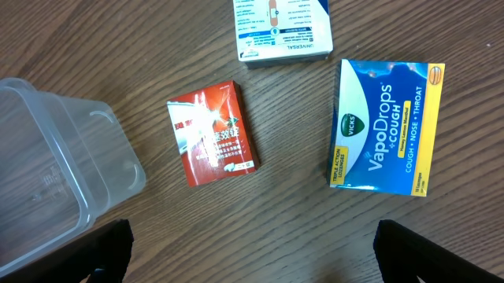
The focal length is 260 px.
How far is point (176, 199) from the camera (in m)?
0.285
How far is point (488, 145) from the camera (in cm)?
22.6
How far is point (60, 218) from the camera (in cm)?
31.6
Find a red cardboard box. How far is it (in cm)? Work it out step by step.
Position in the image: (213, 134)
Endpoints: (201, 89), (224, 177)
Size in the image = √((224 - 201)² + (177 - 89)²) = 91 px
Physical size ≈ 8.5 cm
Distance from the camera = focal length × physical size / size in the image = 260 × 8.5 / 91 = 24.3 cm
